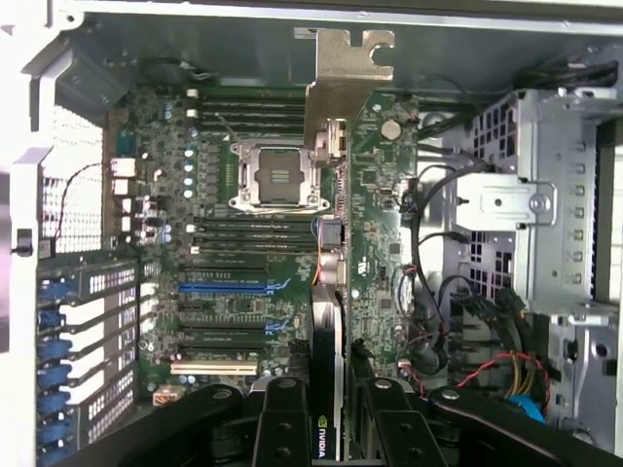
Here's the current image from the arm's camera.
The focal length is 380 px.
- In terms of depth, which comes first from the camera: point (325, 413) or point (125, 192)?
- point (325, 413)
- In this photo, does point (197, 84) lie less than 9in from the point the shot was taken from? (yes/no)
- no
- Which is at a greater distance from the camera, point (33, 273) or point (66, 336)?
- point (66, 336)
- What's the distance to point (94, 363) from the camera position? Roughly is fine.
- ~12in
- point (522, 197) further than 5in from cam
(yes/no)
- yes
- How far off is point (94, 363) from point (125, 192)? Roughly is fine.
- ~6in
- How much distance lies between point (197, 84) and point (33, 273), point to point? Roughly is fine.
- ~9in
